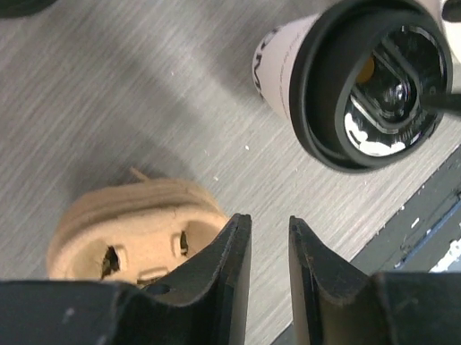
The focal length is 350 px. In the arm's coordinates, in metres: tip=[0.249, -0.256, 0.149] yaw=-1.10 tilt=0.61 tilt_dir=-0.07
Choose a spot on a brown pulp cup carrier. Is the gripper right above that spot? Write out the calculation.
Brown pulp cup carrier: at (131, 232)
Spot straight below the gripper: (210, 144)
Offset right in the picture ~ -0.058 m
Offset up in the picture ~ -0.021 m
Picture right, in the arm's axes = (cos(yaw), sin(yaw)) = (cos(-1.10), sin(-1.10)) = (0.454, -0.891)
Picture up, in the arm's axes = (-sin(yaw), cos(yaw)) = (0.891, 0.454)
Move = offset right * picture right + offset up * picture up = -0.058 * (0.454, -0.891) + (-0.021) * (0.891, 0.454) = (-0.045, 0.042) m
Goal = tip + move = (0.249, -0.256) + (-0.045, 0.042) = (0.204, -0.214) m
Distance to move = sqrt((-0.045)**2 + 0.042**2) = 0.062 m
Lined up (within 0.02 m)? 0.062 >= 0.02, so no
